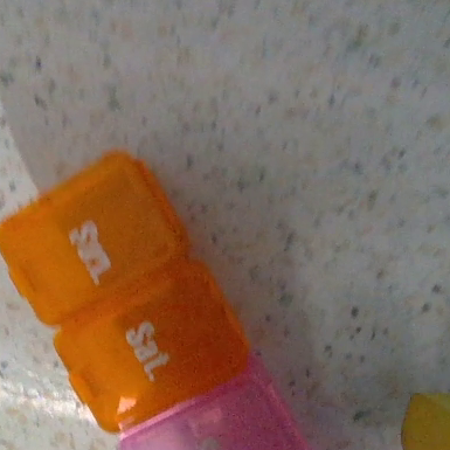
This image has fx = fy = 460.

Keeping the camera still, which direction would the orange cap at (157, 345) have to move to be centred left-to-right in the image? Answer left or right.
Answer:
right
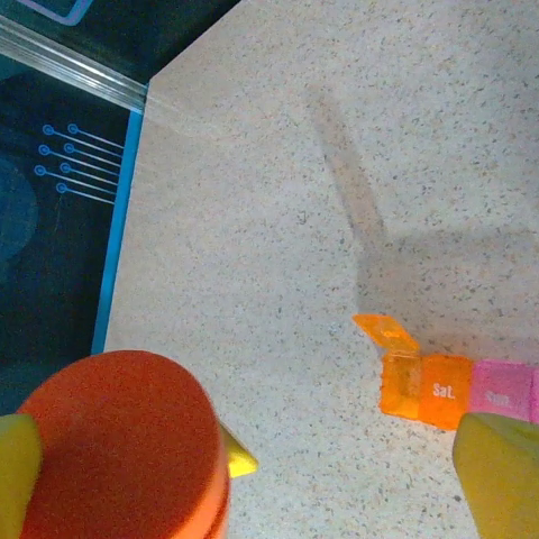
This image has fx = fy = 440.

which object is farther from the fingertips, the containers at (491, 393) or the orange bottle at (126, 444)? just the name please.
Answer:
the containers
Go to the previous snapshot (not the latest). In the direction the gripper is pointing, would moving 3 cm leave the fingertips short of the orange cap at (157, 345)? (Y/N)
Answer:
N
